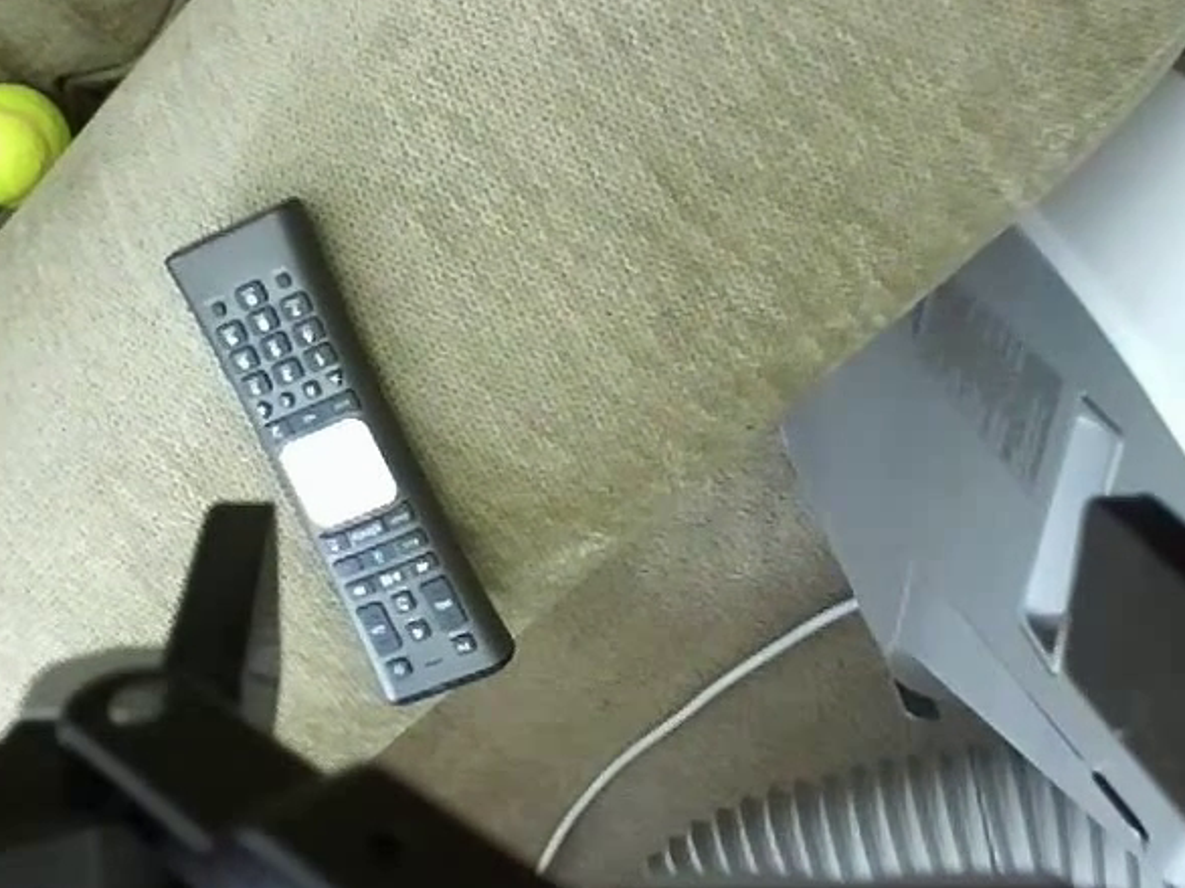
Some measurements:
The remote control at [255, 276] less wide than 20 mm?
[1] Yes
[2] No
2
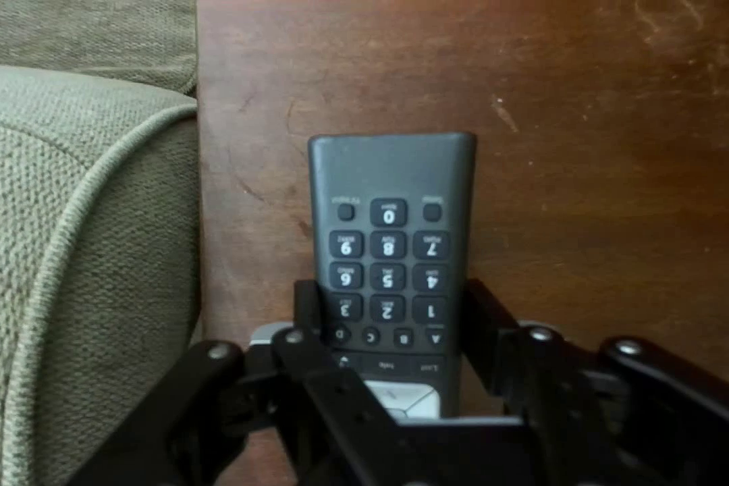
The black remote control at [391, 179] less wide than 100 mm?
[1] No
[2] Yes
2
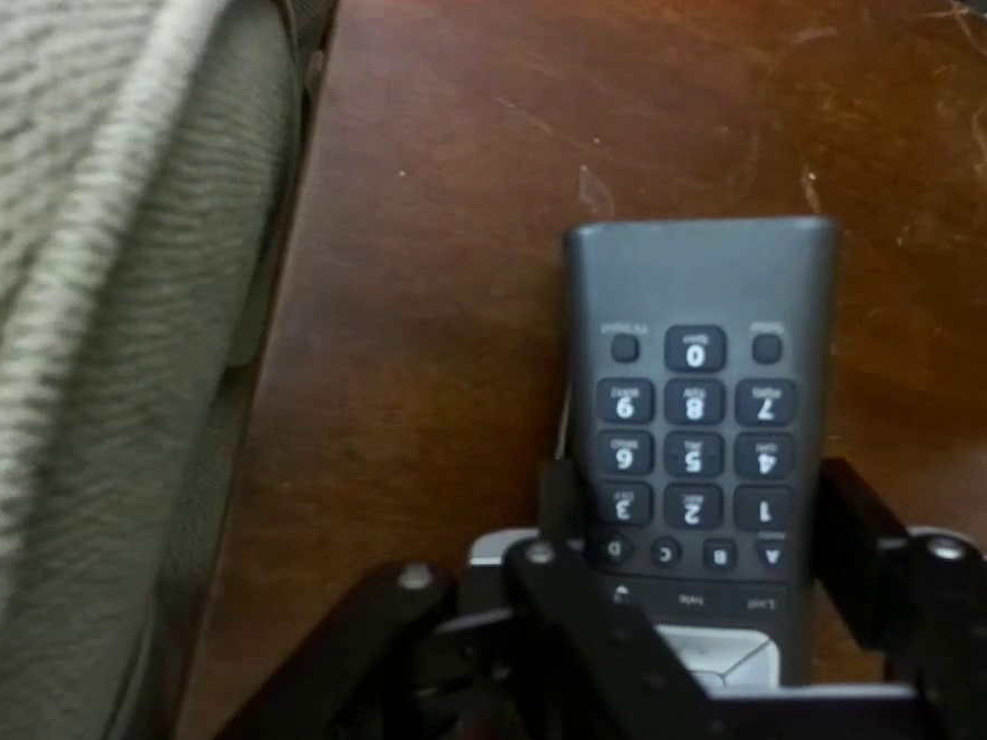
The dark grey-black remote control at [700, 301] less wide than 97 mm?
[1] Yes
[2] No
1
